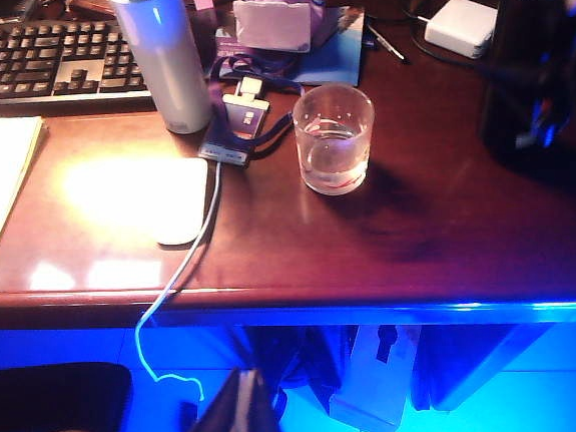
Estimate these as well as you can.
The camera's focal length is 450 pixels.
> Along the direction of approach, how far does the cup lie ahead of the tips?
about 0.403 metres
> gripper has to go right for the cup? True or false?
true
